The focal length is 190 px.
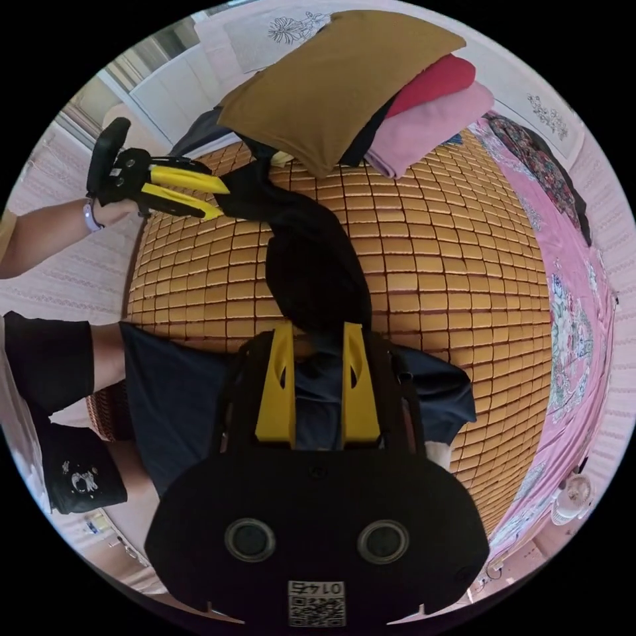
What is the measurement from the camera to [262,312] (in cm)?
17.0

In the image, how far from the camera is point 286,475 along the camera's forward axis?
0.042m

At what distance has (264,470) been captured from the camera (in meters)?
0.042

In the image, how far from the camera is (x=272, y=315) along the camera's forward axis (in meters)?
0.168

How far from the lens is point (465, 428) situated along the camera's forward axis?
0.452 ft
